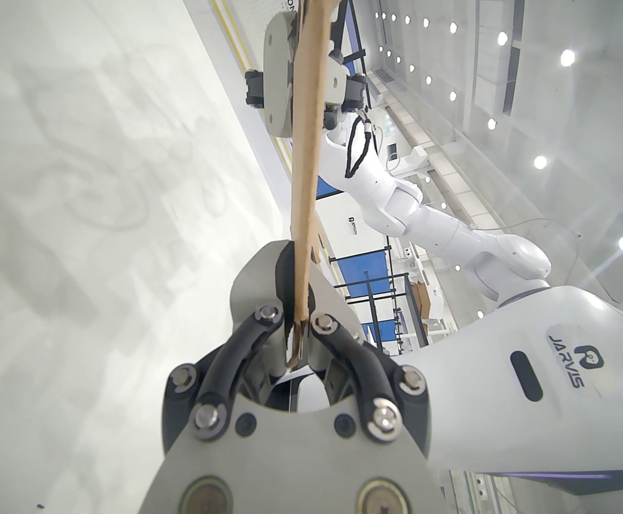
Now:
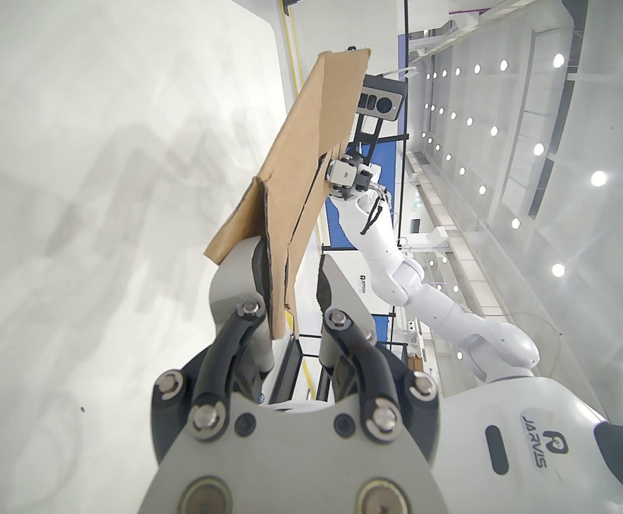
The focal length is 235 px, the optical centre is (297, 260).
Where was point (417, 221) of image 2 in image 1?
[393, 146]
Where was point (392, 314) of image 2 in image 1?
[388, 247]
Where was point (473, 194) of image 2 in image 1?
[444, 103]
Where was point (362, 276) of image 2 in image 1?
[350, 218]
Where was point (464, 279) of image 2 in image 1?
[450, 194]
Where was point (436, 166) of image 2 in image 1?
[401, 81]
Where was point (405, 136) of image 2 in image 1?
[361, 53]
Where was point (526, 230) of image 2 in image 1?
[503, 129]
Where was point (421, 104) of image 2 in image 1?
[371, 15]
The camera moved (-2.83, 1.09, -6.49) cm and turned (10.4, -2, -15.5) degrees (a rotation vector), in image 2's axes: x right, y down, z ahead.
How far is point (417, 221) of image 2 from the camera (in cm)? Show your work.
Same point in image 1: (393, 146)
Lens distortion: small
Without the rotation = (393, 146) rotated by (-10.4, 2, 15.5) degrees = (417, 222)
Parallax in y = 222 − 221 = 1 px, too small to triangulate
Depth by eye ≈ 596.1 cm
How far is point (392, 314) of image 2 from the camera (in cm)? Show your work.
Same point in image 1: (388, 247)
Lens distortion: small
Without the rotation = (388, 247) rotated by (-10.4, 2, 15.5) degrees = (393, 316)
Parallax in y = 316 − 314 = 2 px, too small to triangulate
Depth by eye ≈ 375.8 cm
